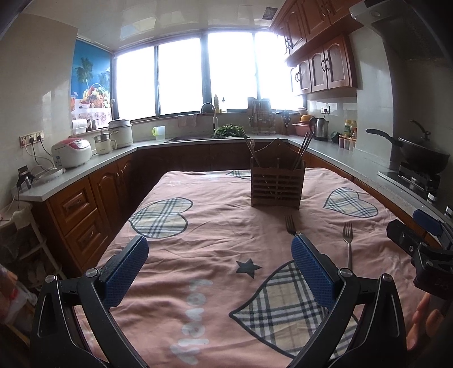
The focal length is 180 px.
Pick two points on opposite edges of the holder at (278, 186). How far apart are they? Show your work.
True size ≈ 19.2 cm
Opposite edges: (278, 138), (284, 206)
Size in pixels = sqrt((284 - 278)^2 + (206 - 138)^2) = 68 px
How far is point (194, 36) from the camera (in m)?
1.668
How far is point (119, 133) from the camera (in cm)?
150.6
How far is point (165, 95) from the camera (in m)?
2.037
